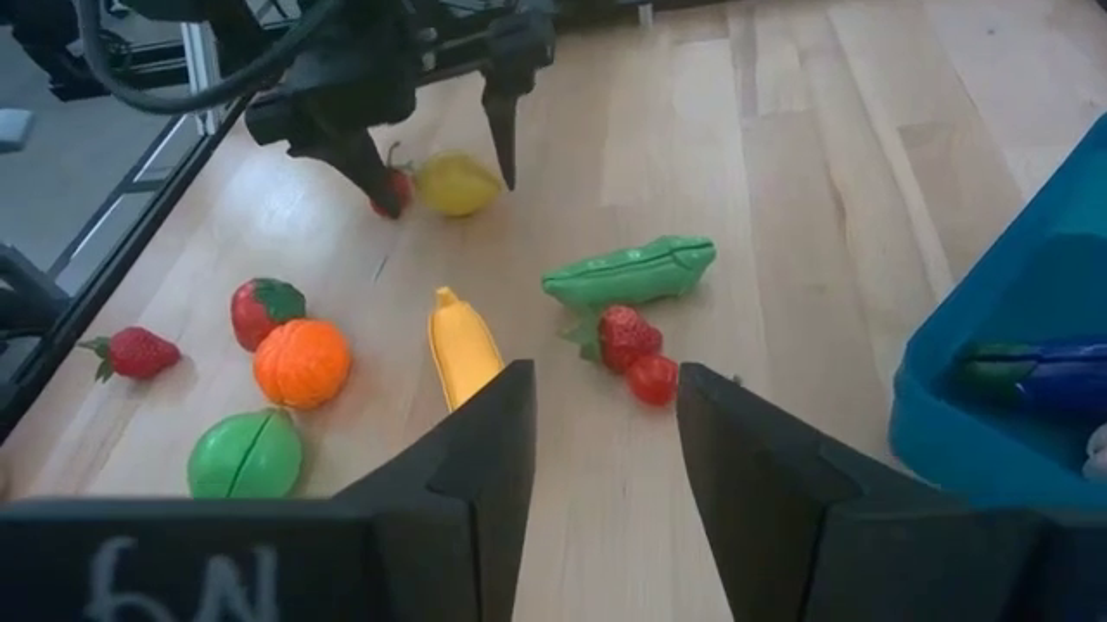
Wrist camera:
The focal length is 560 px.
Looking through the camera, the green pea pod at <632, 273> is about 30.1 centimeters away.
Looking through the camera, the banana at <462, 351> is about 28.6 centimeters away.
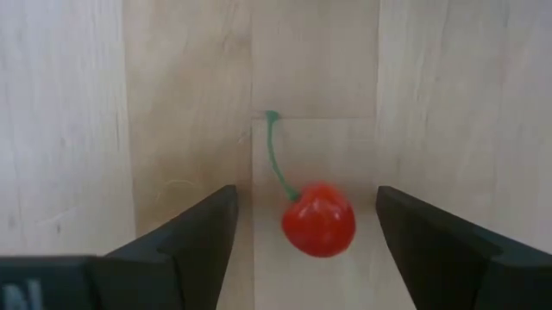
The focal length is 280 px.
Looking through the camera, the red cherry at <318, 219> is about 9.6 centimeters away.
